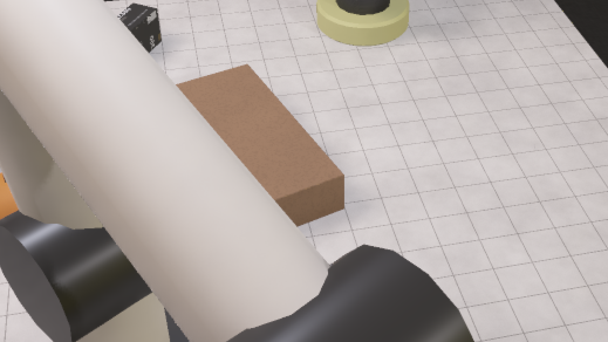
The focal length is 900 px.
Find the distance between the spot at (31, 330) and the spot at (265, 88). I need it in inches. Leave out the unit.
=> 14.8
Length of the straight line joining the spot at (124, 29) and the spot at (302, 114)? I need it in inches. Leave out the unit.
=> 22.4
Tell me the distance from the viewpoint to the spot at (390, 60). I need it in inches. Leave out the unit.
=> 46.7
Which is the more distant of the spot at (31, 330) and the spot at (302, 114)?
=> spot at (302, 114)
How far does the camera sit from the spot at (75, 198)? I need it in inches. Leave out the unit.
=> 24.9
